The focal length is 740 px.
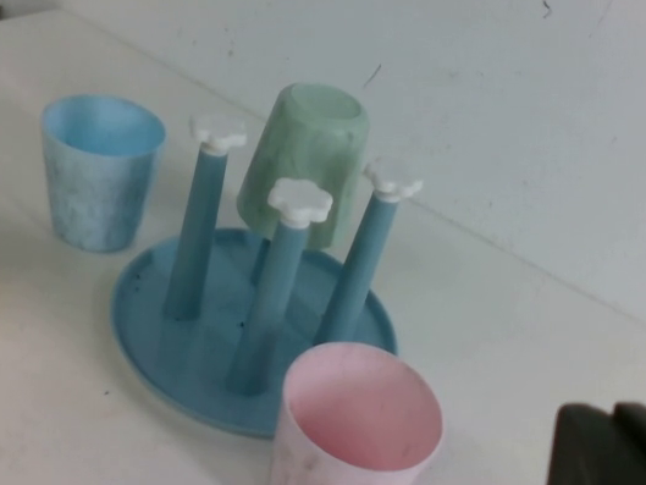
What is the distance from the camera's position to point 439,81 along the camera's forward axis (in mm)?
615

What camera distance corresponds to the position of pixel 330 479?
1.059 ft

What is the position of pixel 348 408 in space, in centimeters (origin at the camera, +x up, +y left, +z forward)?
(-8.8, -1.4, 39.0)

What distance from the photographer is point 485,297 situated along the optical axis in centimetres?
58.6

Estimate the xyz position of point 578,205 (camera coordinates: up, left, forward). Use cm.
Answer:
(2.9, -20.4, 59.8)

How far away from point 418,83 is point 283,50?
0.134 meters

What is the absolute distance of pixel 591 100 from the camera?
1.832 ft

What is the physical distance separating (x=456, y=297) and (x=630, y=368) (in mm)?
139

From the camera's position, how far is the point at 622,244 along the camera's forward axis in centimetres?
59.3

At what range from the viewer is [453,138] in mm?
629

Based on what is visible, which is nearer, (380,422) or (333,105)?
(380,422)

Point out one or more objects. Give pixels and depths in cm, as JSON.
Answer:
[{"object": "cup", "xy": [352, 451], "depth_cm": 39.7}, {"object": "stand", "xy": [170, 341], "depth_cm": 45.9}]

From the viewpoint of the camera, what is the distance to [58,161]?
46.0 cm

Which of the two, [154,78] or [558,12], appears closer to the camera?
[558,12]

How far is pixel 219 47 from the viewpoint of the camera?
0.714 metres

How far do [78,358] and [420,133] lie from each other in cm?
35.0

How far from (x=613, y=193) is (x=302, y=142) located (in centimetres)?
27.7

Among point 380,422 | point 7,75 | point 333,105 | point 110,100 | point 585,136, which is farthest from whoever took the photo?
point 7,75
